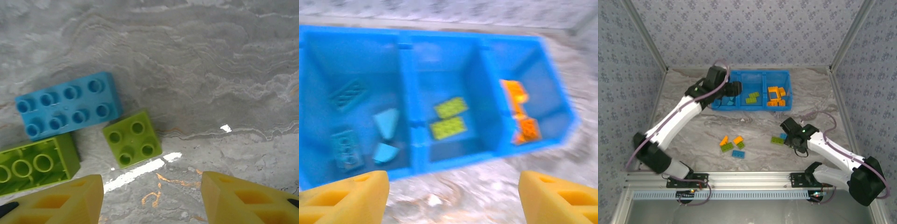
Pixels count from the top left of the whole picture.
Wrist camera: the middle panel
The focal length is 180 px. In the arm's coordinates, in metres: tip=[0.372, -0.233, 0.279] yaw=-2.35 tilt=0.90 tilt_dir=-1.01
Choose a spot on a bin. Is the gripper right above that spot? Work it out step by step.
Bin: at (406, 93)
Where the gripper would land: (412, 190)
Gap right in the picture ≈ -0.029 m
Gap up in the picture ≈ 0.130 m
Picture right, in the arm's axes = (cos(yaw), sin(yaw)) = (cos(-2.35), sin(-2.35)) = (-0.703, -0.711)
Picture up, in the arm's axes = (-sin(yaw), cos(yaw)) = (0.711, -0.703)
Move = gap right × picture right + gap up × picture up = -0.029 × (-0.703, -0.711) + 0.130 × (0.711, -0.703) = (0.113, -0.071) m
Target = tip + move = (0.372, -0.233) + (0.113, -0.071) = (0.485, -0.304) m
Distance to move = √(0.113² + (-0.071)²) = 0.133 m
Lined up (within 0.02 m)? 0.133 ≥ 0.02, so no
